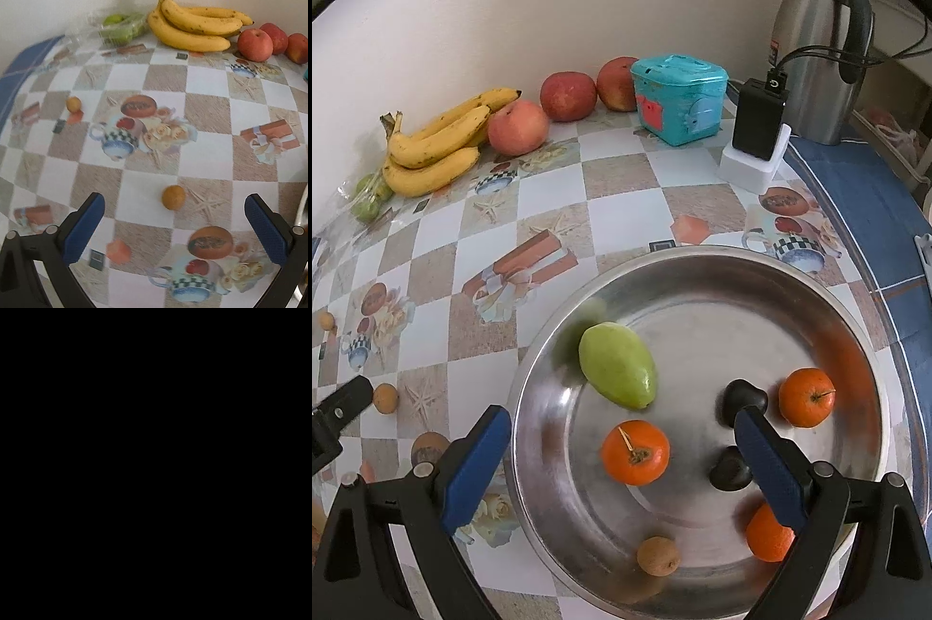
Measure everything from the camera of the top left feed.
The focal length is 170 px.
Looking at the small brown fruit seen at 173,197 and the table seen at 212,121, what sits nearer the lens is the small brown fruit.
